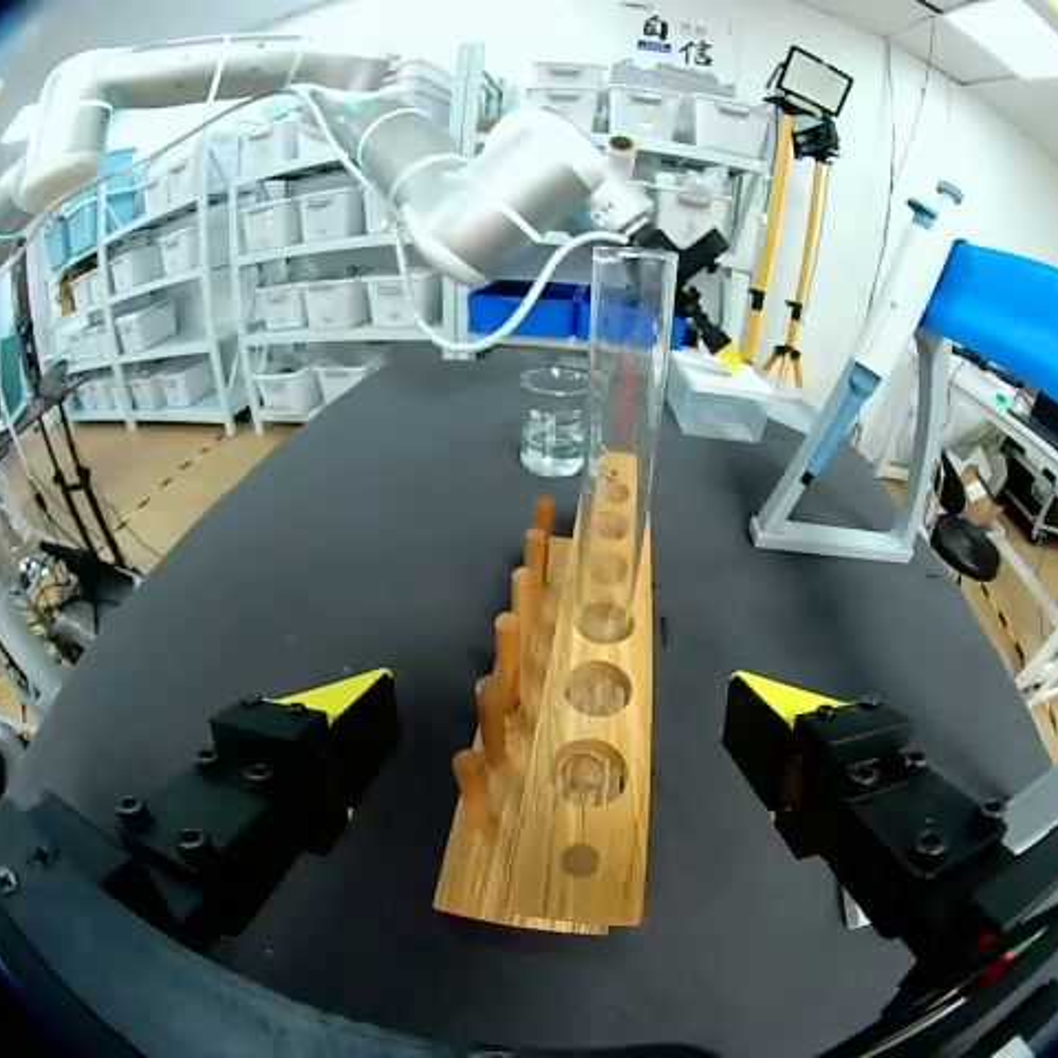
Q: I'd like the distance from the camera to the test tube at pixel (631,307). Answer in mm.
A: 99 mm.
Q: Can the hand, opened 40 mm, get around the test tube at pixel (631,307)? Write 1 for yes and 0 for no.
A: 1
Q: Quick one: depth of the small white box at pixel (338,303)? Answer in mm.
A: 1694 mm.
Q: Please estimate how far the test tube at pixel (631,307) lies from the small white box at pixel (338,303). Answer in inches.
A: 81 in.
